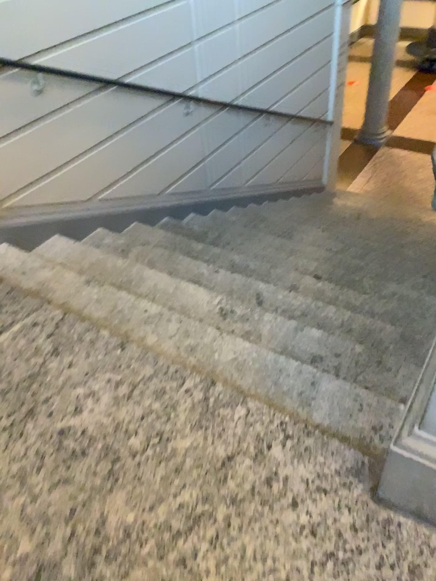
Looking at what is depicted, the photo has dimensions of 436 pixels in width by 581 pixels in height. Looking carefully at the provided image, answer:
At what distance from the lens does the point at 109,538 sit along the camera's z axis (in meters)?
1.27

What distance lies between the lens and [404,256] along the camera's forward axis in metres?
3.91

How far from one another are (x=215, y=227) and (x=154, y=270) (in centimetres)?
130

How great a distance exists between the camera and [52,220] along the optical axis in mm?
2936

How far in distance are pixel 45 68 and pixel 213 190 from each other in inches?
82.0

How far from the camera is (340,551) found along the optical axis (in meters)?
1.20

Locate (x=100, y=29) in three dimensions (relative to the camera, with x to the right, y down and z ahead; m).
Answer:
(-0.68, -1.48, 2.82)

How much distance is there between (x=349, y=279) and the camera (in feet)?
10.3

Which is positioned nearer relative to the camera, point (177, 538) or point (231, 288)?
point (177, 538)

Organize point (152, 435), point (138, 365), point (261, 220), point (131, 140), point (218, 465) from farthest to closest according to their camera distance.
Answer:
1. point (261, 220)
2. point (131, 140)
3. point (138, 365)
4. point (152, 435)
5. point (218, 465)

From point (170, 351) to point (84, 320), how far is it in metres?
0.44

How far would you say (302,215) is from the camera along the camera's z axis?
16.2 ft

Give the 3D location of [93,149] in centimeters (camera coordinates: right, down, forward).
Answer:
(-78, -85, 306)

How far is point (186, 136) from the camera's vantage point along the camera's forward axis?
3.88m

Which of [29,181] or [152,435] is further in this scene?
[29,181]

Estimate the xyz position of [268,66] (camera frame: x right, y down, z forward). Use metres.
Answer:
(0.49, -2.11, 4.67)

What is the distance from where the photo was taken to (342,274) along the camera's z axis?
127 inches

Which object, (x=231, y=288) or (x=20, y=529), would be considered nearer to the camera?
(x=20, y=529)

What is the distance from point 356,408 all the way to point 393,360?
0.50 meters

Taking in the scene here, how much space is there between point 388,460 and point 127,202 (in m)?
2.73

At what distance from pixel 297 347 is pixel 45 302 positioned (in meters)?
1.13

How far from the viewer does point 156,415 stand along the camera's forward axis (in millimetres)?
1552

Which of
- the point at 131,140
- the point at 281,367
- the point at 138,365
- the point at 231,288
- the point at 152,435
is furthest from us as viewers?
the point at 131,140
